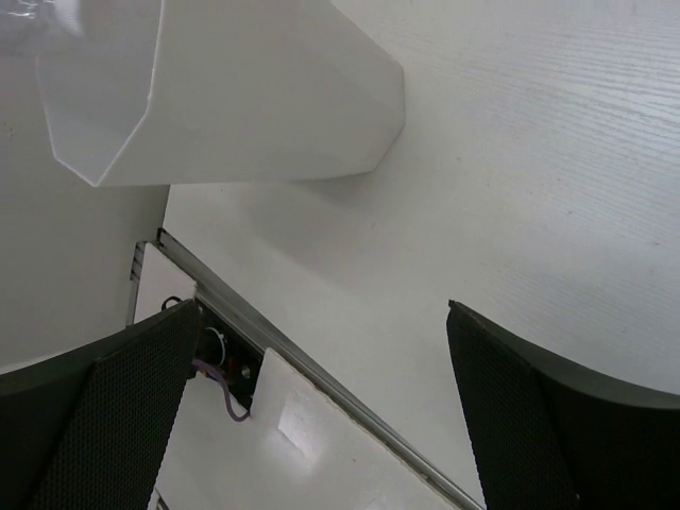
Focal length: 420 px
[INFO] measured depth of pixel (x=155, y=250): 80.6cm.
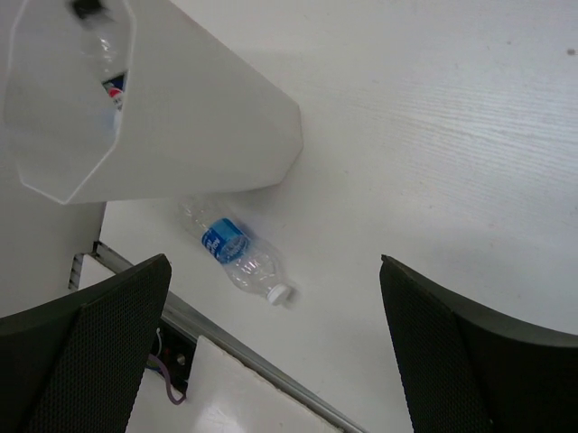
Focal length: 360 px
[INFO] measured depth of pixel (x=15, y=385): 6.6cm.
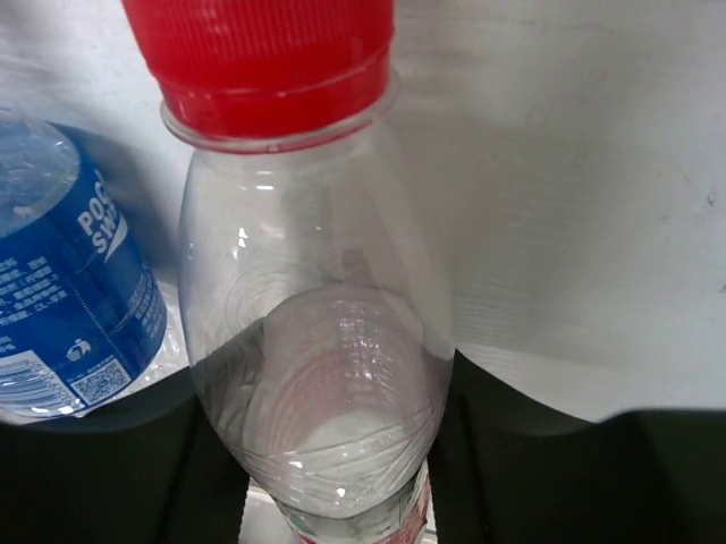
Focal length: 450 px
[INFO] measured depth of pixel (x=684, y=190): 9.3cm.
